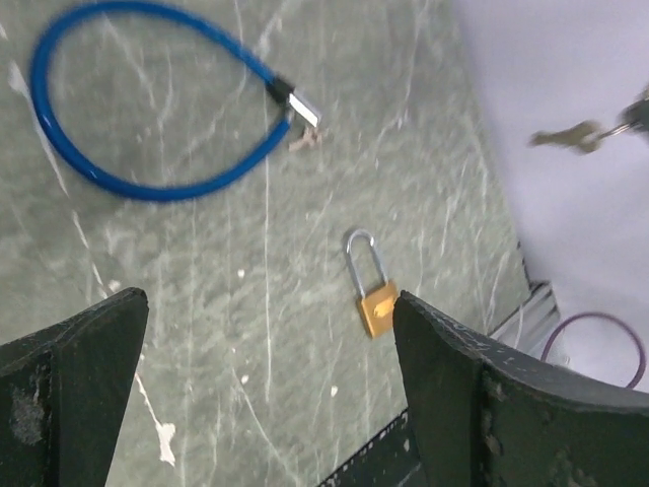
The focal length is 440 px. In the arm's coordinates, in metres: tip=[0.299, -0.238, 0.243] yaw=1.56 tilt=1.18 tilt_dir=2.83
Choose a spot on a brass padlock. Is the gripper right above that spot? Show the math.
Brass padlock: at (375, 303)
Spot straight below the gripper: (104, 314)
Offset right in the image: about 0.280 m
Offset up in the image: about 0.021 m
Image right, in the arm's axes = (cos(yaw), sin(yaw)) = (cos(1.56), sin(1.56)) = (0.011, 1.000)
Image up, in the arm's axes = (-sin(yaw), cos(yaw)) = (-1.000, 0.011)
Move = offset right * image right + offset up * image up = 0.280 * (0.011, 1.000) + 0.021 * (-1.000, 0.011) = (-0.018, 0.280) m
New position = tip + move = (0.299, -0.238) + (-0.018, 0.280) = (0.281, 0.042) m
Length of the move = sqrt((-0.018)^2 + 0.280^2) = 0.281 m
Lined up (within 0.02 m)? 0.281 >= 0.02, so no
